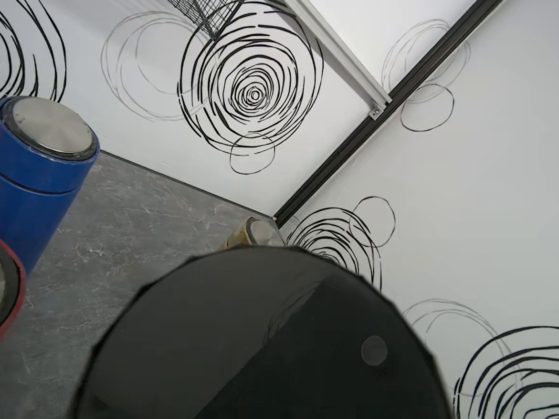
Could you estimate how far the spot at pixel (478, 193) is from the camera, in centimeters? 66.0 cm
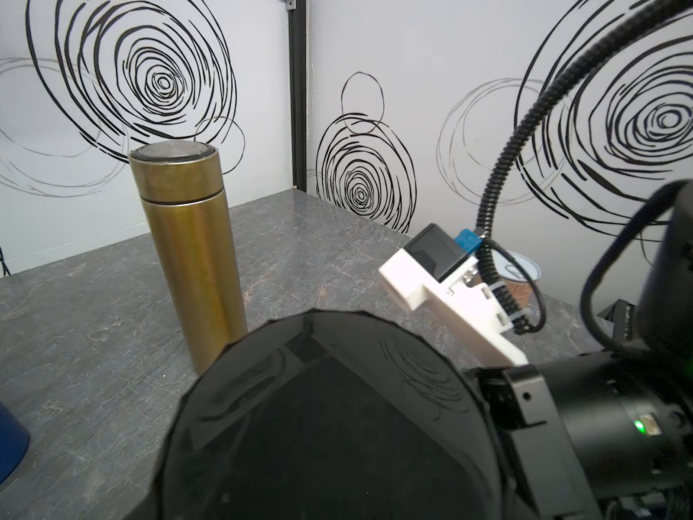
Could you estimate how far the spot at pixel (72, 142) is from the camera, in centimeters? 46.5 cm
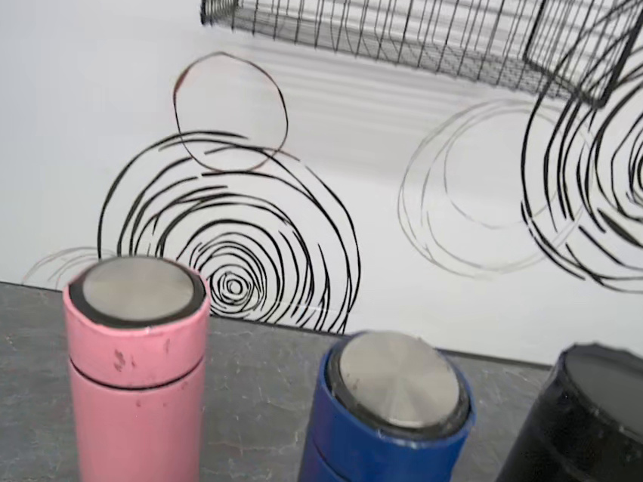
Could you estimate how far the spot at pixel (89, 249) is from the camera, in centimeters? 59.7 cm
